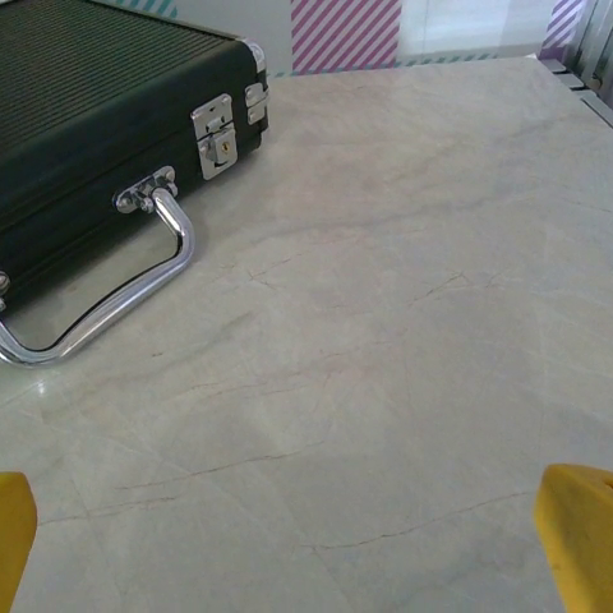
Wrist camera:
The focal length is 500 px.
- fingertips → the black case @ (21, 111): 22.2 cm
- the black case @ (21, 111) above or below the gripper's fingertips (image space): above
